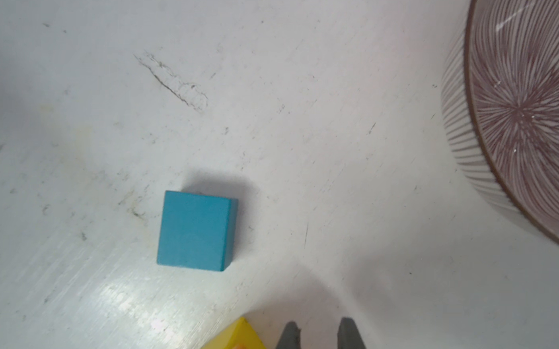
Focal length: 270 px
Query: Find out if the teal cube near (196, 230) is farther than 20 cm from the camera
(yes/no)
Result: no
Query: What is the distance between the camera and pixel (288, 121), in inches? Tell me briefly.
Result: Measured from the camera, pixel (288, 121) is 5.2 in away.
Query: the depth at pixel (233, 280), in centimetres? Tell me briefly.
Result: From where the picture was taken, pixel (233, 280) is about 12.7 cm away.
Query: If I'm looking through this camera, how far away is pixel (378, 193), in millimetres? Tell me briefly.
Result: In camera coordinates, pixel (378, 193) has a depth of 125 mm.
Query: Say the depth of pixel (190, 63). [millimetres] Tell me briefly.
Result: From where the picture was taken, pixel (190, 63) is about 138 mm away.
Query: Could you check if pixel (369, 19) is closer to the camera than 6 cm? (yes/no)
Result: no
